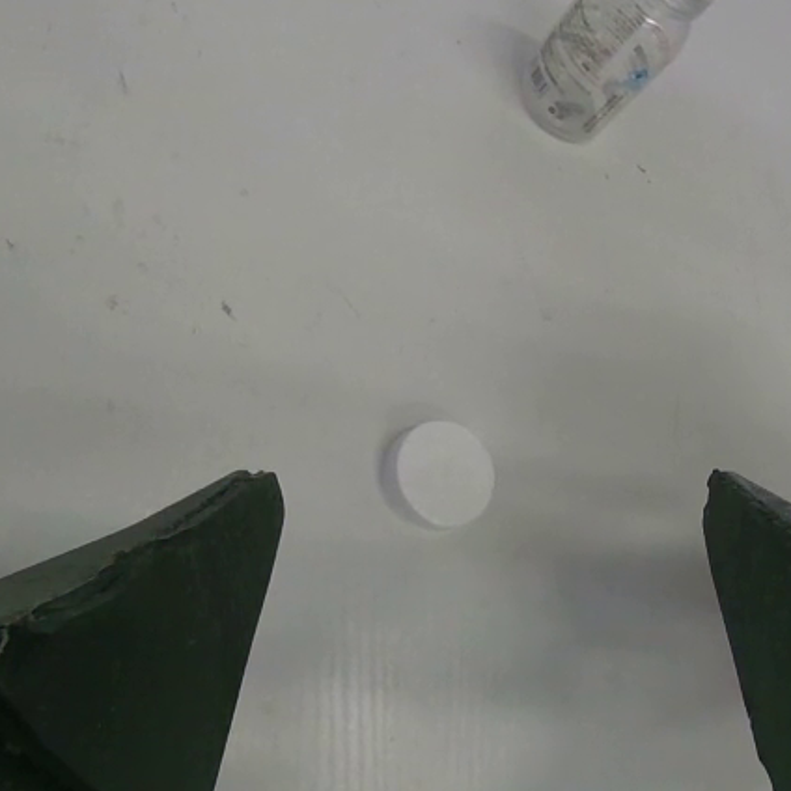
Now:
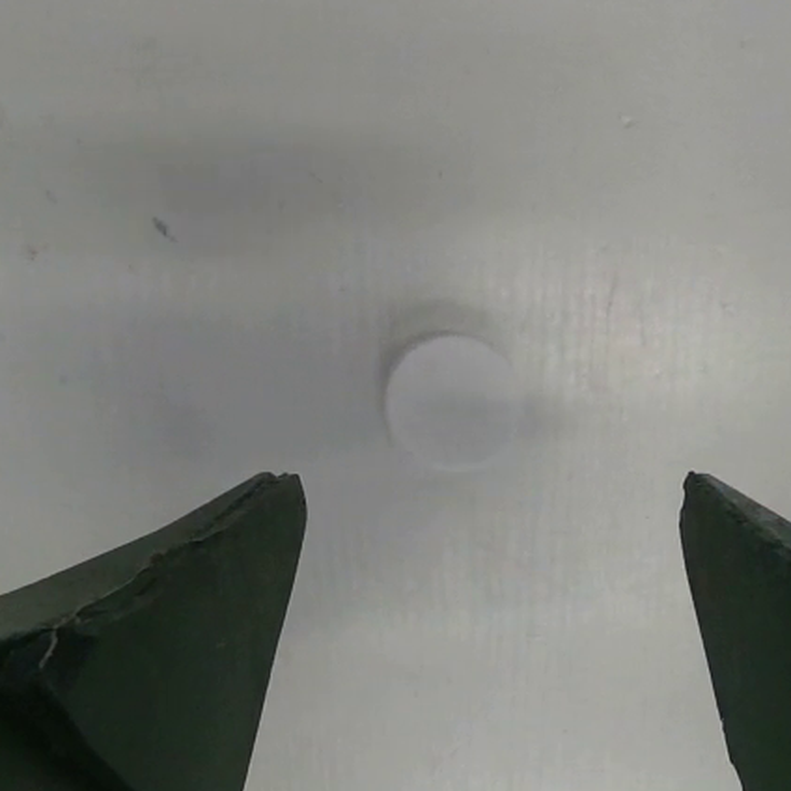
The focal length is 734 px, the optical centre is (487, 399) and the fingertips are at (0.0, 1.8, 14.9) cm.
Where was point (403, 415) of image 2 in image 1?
[409, 475]
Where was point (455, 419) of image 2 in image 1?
[448, 482]
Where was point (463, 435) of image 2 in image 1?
[455, 495]
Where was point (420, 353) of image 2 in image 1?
[423, 429]
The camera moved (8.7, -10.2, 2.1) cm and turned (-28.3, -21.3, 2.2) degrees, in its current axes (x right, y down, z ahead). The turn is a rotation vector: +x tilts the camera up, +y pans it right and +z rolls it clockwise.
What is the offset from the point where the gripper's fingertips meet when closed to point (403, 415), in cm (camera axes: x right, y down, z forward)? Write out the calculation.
Same point in image 1: (409, 475)
Lens distortion: small
With the camera's turn undone = (409, 475) rotated by (28.3, 21.3, -2.2) degrees = (693, 86)
Shift in y = 86 − 415 = -329 px
Pixels from centre = 86 − 399 = -313 px
Depth = (focal length × move down − pixels from centre × move ahead) / shift = (734 × (-10.2) − (-313) × 2.1) / (-329) = (-7486.8 − (-657.3)) / (-329) = -6829.5 / (-329) = 20.8 cm
Right of the camera = (x − centre x) × depth / focal length = (403 − 487) × 20.8 / 734 = -2.4 cm
Down from the camera = (y − centre y) × depth / focal length = (415 − 399) × 20.8 / 734 = 0.5 cm
Offset = (right, down, depth) − fingertips = (-2.4, 0.5, 20.8) − (0.0, 1.8, 14.9) = (-2.4, -1.3, 5.9) cm
If I closed now, would that point be between the fingertips? no
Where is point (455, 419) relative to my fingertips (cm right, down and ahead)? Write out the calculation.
Same point in image 1: (448, 482)
Lens distortion: small
With the camera's turn undone = (448, 482) rotated by (28.3, 21.3, -2.2) degrees = (739, 90)
Shift in y = 90 − 419 = -329 px
Pixels from centre = 90 − 399 = -309 px
Depth = (focal length × move down − pixels from centre × move ahead) / shift = (734 × (-10.2) − (-309) × 2.1) / (-329) = (-7486.8 − (-648.9)) / (-329) = -6837.9 / (-329) = 20.8 cm
Right of the camera = (x − centre x) × depth / focal length = (455 − 487) × 20.8 / 734 = -0.9 cm
Down from the camera = (y − centre y) × depth / focal length = (419 − 399) × 20.8 / 734 = 0.6 cm
Offset = (right, down, depth) − fingertips = (-0.9, 0.6, 20.8) − (0.0, 1.8, 14.9) = (-0.9, -1.2, 5.9) cm
If I closed now, would that point be between the fingertips? no
